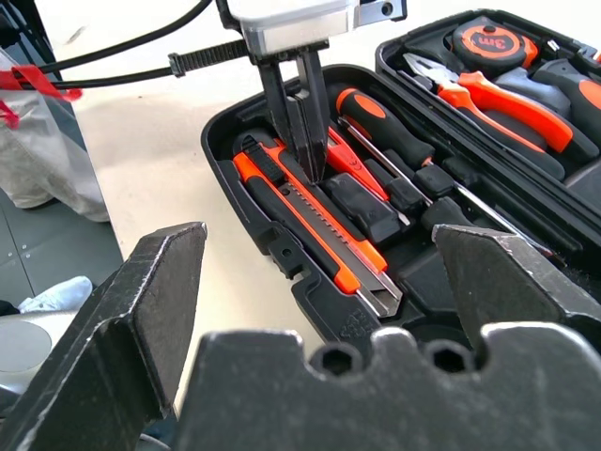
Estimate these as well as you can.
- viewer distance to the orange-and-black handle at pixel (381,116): 23.6 centimetres
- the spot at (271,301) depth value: 19.9 centimetres
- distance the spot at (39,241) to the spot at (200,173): 111.0 centimetres
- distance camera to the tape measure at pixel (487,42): 27.4 centimetres
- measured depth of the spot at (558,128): 22.1 centimetres
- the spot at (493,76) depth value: 26.3 centimetres
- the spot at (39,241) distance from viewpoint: 110.6 centimetres
